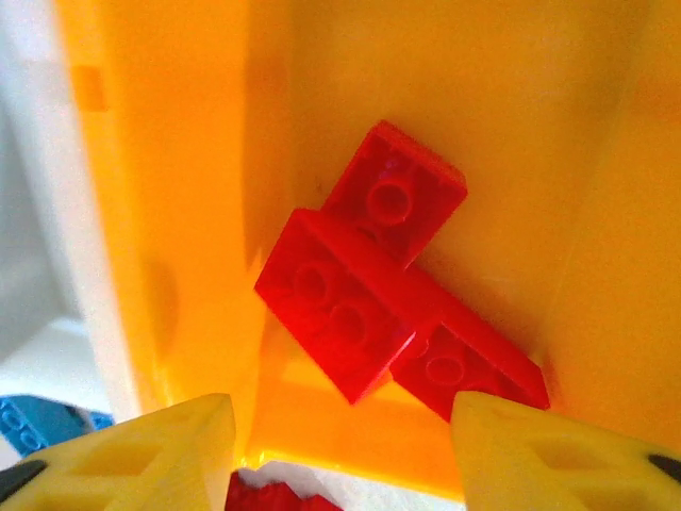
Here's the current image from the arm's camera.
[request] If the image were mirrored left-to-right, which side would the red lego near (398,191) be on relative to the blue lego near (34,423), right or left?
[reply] left
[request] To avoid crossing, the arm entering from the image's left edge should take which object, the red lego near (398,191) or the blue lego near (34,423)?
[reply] the blue lego
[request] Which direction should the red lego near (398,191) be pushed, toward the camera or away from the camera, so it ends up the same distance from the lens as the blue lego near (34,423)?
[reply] away from the camera
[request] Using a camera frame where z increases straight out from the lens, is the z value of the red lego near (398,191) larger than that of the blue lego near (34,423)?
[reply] no
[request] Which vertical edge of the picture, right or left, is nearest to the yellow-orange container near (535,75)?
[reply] right
